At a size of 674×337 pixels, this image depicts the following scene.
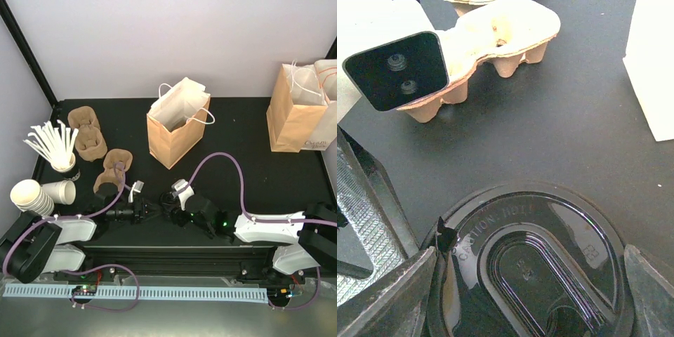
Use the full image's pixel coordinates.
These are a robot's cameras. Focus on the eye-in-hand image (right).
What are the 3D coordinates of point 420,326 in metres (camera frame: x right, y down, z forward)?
(-0.025, 0.047, 0.083)

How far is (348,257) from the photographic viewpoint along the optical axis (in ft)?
0.717

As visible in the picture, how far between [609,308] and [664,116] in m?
0.216

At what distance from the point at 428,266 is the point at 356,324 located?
3.3 cm

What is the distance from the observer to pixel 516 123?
0.279 metres

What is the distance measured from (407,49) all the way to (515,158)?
0.144 m

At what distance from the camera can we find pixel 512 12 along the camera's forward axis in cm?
33.4

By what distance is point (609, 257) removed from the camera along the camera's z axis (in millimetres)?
90

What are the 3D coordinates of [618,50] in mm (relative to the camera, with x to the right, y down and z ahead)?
(136, -142, 322)

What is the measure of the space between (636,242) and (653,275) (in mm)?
141

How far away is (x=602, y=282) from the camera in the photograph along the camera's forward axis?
0.281 ft

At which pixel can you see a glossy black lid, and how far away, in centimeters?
(581,232), 9.8 centimeters

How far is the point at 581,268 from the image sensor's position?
0.294 feet

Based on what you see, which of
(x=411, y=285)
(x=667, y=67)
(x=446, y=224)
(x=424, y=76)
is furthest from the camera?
(x=667, y=67)

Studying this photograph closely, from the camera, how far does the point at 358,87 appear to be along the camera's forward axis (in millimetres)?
133

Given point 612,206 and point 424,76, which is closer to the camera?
point 424,76

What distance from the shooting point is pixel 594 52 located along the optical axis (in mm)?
326

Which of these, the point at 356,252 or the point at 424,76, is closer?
the point at 424,76
